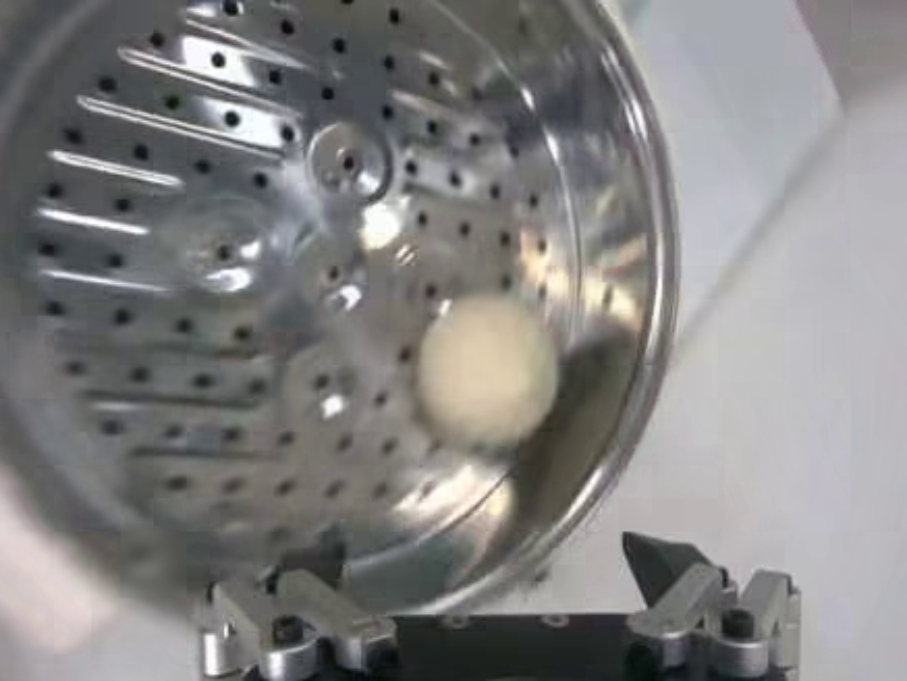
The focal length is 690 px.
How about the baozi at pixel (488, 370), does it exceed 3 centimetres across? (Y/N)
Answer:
Y
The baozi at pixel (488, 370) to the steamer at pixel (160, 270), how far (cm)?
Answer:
15.1
